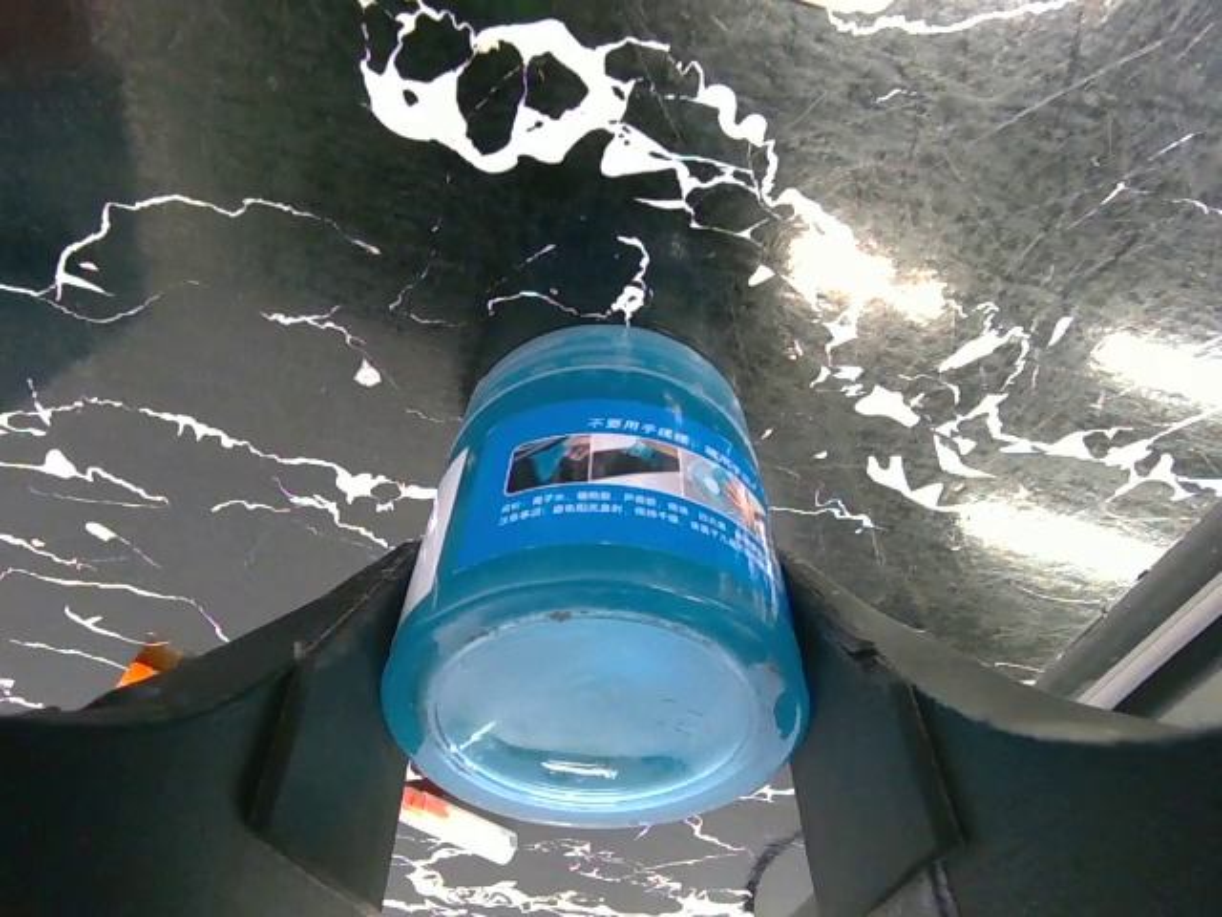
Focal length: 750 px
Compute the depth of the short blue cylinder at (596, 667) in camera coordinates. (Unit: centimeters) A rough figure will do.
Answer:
10 cm
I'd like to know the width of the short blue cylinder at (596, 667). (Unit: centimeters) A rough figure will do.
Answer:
6 cm
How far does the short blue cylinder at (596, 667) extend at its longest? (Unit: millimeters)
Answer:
86 mm
